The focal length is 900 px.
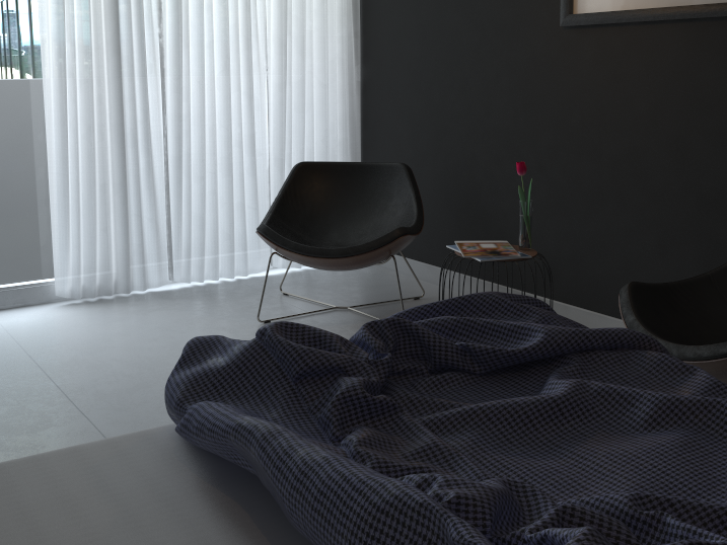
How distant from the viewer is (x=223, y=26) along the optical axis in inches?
184

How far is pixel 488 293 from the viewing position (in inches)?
81.2

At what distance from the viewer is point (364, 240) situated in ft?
14.5

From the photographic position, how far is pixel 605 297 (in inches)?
154

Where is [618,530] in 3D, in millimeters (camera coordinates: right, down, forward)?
(313, 316, 1138)

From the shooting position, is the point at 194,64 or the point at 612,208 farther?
the point at 194,64

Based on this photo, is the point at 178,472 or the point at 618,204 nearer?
the point at 178,472

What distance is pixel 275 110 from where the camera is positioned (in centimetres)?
499

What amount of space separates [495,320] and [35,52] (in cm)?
329

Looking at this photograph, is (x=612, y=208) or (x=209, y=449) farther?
(x=612, y=208)

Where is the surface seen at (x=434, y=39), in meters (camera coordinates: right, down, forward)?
(0.37, -1.22, 4.62)

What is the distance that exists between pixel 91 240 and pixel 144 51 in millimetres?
998

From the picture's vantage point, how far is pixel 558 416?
5.31 ft

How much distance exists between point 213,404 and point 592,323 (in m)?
2.69

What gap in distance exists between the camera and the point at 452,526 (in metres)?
1.03

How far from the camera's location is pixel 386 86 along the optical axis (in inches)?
198

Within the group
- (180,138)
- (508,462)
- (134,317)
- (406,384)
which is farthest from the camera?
(180,138)

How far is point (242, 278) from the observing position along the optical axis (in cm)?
506

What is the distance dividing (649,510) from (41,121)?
384 centimetres

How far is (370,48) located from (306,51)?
0.38m

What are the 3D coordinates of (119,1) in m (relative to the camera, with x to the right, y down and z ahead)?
(-1.23, -1.37, 4.40)

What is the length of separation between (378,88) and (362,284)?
1.14 m

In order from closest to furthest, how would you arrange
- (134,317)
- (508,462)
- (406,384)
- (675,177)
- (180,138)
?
(508,462), (406,384), (675,177), (134,317), (180,138)
